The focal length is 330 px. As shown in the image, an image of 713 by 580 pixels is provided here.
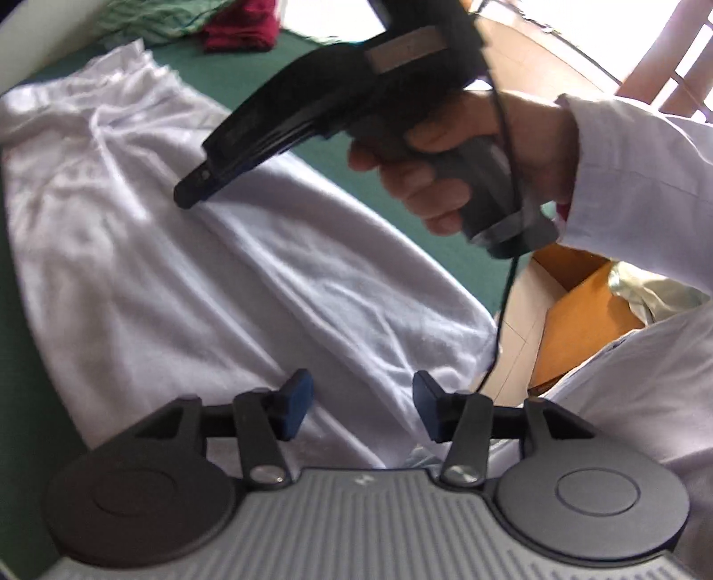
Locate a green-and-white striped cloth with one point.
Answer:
(147, 22)

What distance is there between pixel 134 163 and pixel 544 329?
147.2 centimetres

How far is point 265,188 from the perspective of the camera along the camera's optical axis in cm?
20.7

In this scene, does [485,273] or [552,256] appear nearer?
[485,273]

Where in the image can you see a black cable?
(508, 286)

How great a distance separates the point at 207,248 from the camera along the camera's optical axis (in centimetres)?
17.9

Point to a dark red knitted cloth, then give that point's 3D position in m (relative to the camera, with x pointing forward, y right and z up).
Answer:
(240, 31), at (0.347, -0.179, 0.392)

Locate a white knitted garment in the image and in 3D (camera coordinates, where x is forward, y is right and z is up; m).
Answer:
(232,277), at (0.176, -0.072, 0.013)

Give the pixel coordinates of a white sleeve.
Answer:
(637, 178)

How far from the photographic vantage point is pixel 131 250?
0.524 feet

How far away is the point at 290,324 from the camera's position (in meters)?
0.173

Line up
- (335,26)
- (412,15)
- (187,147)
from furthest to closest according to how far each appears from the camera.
1. (335,26)
2. (187,147)
3. (412,15)

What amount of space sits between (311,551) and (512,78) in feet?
8.434

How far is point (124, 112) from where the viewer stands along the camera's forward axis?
0.207m

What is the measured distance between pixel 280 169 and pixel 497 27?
94.10 inches

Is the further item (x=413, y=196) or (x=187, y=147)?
(x=187, y=147)

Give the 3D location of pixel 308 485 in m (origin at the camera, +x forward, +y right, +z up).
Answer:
(0.058, -0.011, -0.036)

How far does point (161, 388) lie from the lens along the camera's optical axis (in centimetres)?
13.2

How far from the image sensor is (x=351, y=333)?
0.176m

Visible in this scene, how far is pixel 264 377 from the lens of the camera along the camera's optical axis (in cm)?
15.5

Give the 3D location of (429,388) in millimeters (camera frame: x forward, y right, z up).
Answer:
(119, 24, -32)

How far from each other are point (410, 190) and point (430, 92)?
50 mm
